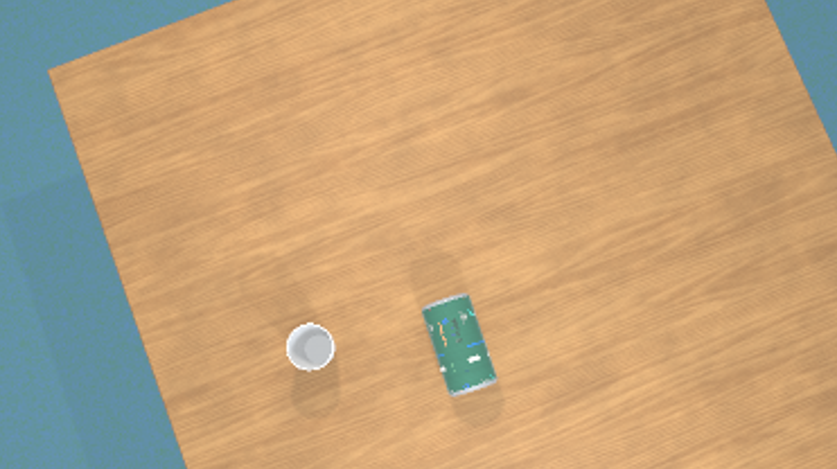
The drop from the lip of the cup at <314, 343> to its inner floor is 3.3 inches.
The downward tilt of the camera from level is 81 degrees.
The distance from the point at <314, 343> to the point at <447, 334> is 7.4 inches.
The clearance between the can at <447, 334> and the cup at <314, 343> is 4.7 inches.
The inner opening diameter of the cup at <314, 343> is 2.2 inches.
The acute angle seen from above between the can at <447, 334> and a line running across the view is 72 degrees.
